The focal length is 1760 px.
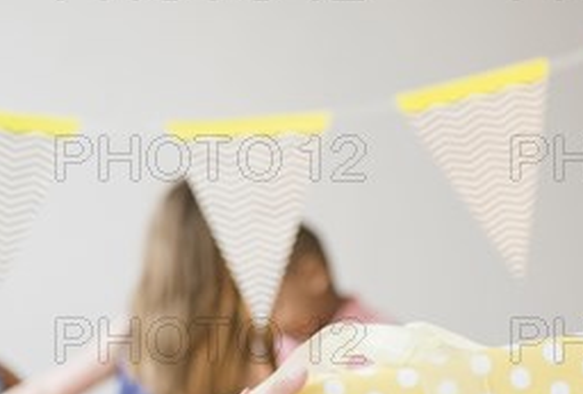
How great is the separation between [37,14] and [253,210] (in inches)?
92.5

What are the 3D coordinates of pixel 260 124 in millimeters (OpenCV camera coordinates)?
(-39, -93, 2246)

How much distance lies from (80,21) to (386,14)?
800 millimetres

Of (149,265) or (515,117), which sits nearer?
(515,117)

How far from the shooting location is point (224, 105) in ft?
15.2

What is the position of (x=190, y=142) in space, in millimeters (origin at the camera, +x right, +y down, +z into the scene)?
(-140, -76, 2438)

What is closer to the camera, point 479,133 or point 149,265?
point 479,133

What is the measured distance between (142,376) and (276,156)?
2.25ft

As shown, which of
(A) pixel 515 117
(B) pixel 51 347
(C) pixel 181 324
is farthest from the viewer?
(B) pixel 51 347

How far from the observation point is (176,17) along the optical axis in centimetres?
462

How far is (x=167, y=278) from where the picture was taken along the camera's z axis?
2920 mm

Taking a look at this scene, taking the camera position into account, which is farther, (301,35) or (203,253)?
(301,35)

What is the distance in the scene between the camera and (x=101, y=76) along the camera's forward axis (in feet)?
15.0

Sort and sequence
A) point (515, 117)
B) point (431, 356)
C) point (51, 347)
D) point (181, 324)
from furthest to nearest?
1. point (51, 347)
2. point (181, 324)
3. point (515, 117)
4. point (431, 356)

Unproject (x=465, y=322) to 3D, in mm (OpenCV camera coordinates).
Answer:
(460, 331, 4647)

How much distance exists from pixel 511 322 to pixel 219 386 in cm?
191

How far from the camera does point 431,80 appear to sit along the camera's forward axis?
464cm

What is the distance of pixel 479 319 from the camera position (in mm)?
4659

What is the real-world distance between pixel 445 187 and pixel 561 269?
384mm

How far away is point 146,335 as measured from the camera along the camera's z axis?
287 cm

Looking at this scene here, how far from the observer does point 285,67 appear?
4616 millimetres

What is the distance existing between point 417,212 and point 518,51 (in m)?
0.51

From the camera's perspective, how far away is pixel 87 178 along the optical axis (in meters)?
4.56
